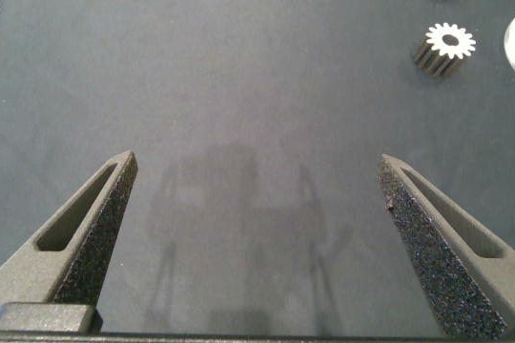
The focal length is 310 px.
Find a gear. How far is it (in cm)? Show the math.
Pixel: (447, 44)
Opposite edges: (425, 34), (461, 63)
Size in pixels = sqrt((461 - 425)^2 + (63 - 34)^2) = 46 px
Physical size: about 4.0 cm
Distance = focal length * physical size / size in pixels = 310 * 4.0 / 46 = 27.0 cm
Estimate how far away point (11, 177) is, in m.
0.251
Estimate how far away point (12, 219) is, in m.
0.238
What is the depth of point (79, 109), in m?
0.277
